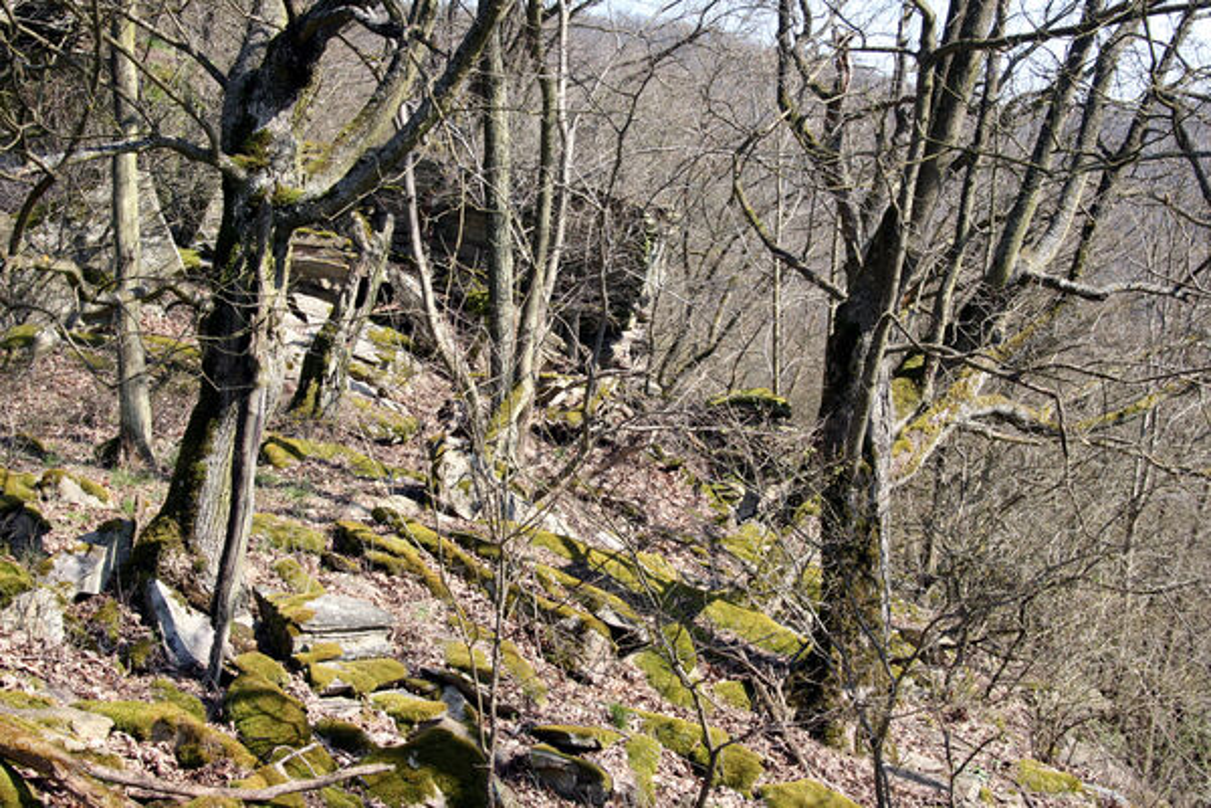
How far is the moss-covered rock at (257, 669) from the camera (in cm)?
614.8
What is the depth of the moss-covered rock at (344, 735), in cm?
575.0
